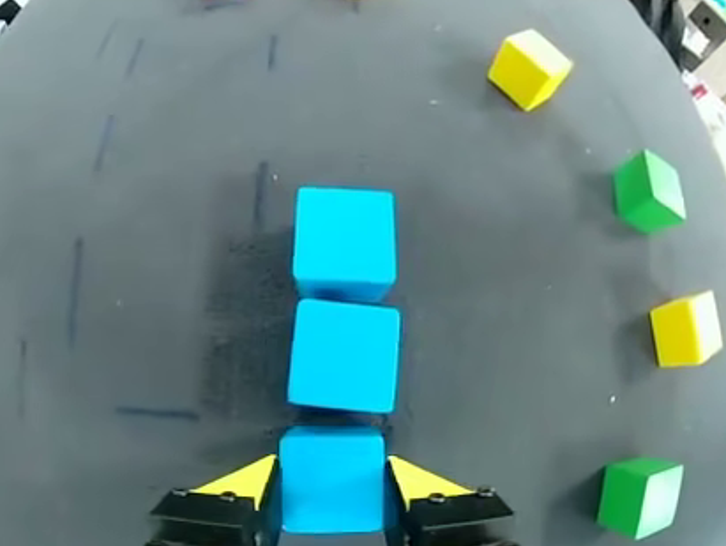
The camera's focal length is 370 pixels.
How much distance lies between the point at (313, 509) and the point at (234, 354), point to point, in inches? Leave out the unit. 2.5
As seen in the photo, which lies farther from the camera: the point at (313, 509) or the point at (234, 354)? point at (234, 354)
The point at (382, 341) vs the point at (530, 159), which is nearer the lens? point at (382, 341)
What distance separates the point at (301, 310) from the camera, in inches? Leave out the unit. 4.1
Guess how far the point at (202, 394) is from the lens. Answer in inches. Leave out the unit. 4.7
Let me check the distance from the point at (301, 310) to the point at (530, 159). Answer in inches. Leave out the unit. 5.3
